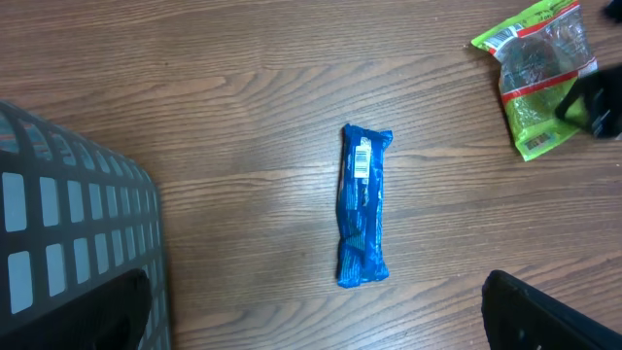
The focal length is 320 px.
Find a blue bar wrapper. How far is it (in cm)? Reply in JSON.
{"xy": [362, 267], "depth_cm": 36.7}
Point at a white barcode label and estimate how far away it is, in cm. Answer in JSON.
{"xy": [362, 150], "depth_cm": 36.9}
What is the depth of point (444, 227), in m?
0.40
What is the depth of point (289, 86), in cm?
39.7
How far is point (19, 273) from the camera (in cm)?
14.3
